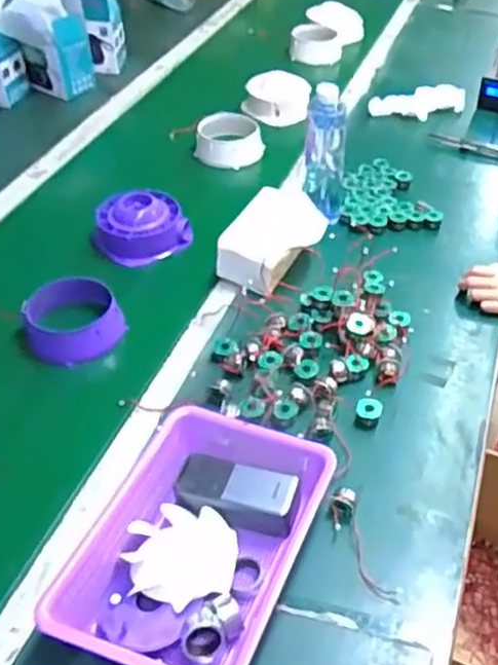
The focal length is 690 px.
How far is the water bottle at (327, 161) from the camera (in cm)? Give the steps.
Edges: (333, 82), (327, 219)
Physical size ≈ 21.8 cm
Apparent size = √((333 - 327)² + (219 - 82)²) = 137 px
Depth = focal length · physical size / apparent size = 690 · 21.8 / 137 = 109.8 cm
